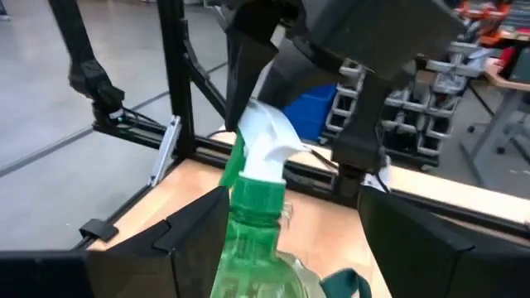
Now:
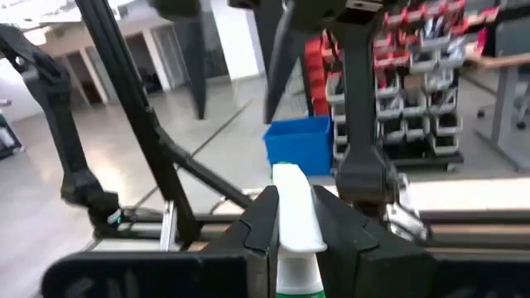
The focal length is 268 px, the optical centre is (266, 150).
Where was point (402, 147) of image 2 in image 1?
[390, 136]
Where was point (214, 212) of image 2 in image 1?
[211, 138]
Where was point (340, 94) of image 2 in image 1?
[354, 68]
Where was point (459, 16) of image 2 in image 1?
[494, 27]
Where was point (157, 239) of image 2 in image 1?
[153, 146]
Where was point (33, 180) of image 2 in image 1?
[16, 56]
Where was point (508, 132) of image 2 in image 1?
[486, 153]
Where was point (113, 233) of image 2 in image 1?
[111, 129]
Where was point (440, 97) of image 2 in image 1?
[443, 100]
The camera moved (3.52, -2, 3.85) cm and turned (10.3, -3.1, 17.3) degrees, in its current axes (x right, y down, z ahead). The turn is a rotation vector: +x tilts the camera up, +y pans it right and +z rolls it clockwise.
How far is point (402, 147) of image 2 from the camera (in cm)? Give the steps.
Match in image 1: (390, 136)
Lens distortion: small
Corrected for the turn = (390, 136) rotated by (-10.3, 3.1, -17.3) degrees = (404, 144)
Parallax in y = 144 − 147 = -3 px, too small to triangulate
Estimated depth ≈ 202.6 cm
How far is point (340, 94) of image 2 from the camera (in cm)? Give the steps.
Match in image 1: (354, 68)
Lens distortion: small
Corrected for the turn = (354, 68) rotated by (-10.3, 3.1, -17.3) degrees = (345, 93)
Parallax in x = 345 − 340 = 5 px, too small to triangulate
Estimated depth ≈ 195.9 cm
